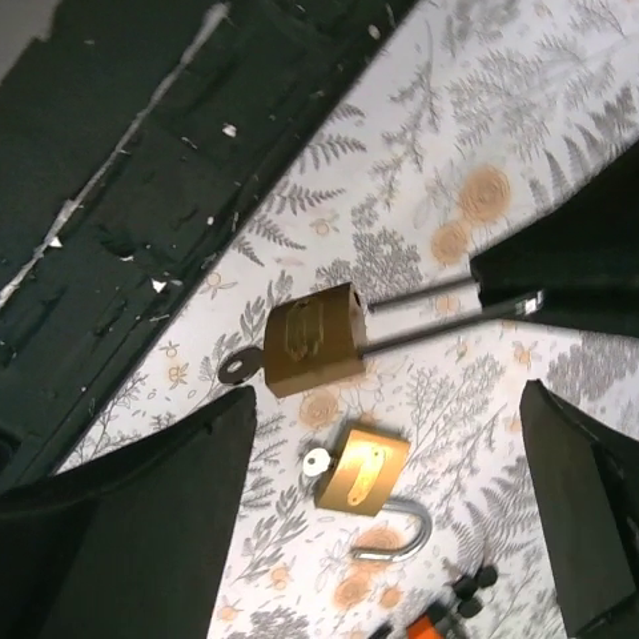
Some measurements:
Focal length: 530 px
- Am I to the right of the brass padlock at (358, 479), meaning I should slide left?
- yes
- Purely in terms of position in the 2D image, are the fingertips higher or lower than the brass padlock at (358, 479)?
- higher
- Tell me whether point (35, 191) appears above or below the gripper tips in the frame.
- above
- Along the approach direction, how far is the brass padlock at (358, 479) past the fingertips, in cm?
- around 7.5 centimeters
